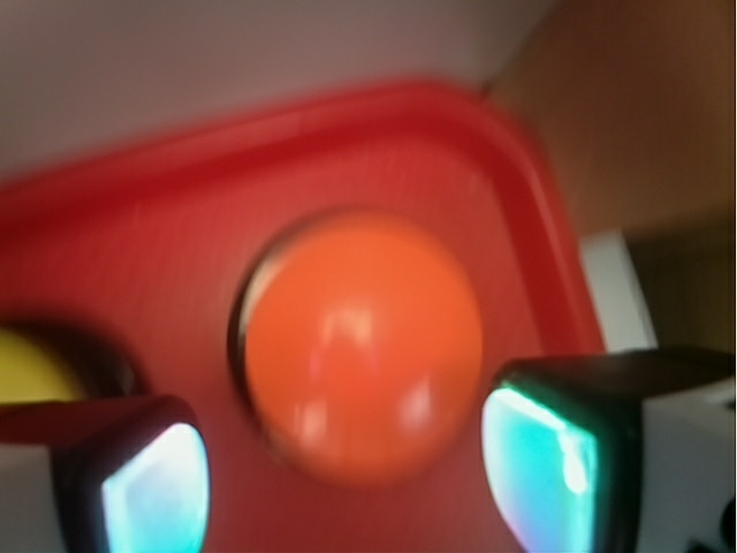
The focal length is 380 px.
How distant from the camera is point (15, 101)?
0.446 ft

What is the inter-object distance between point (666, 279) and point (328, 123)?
172 mm

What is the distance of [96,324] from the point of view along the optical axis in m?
0.13

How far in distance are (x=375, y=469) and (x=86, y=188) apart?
130 mm

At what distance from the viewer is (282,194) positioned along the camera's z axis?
147 millimetres

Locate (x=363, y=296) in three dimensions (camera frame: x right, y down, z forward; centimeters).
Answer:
(0.4, 0.4, 10.9)

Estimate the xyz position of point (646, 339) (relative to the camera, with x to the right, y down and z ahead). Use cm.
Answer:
(13.9, 2.7, 16.9)

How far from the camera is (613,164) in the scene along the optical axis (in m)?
0.12

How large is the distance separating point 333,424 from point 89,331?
0.09m

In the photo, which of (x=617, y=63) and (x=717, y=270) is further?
(x=717, y=270)

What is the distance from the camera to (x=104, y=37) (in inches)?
5.72

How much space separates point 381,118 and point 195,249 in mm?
86

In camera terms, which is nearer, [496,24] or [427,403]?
[427,403]

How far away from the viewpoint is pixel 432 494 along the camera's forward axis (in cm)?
14.3

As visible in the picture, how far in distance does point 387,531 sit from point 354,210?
0.12 metres

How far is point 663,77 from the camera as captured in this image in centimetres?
9.7

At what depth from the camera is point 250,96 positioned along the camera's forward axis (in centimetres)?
15.2

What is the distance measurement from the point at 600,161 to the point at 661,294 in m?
0.09

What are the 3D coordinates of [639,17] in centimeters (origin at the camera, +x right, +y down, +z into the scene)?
(8.4, -7.6, 9.7)

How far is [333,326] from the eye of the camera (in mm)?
107

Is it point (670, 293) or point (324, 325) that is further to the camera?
point (670, 293)
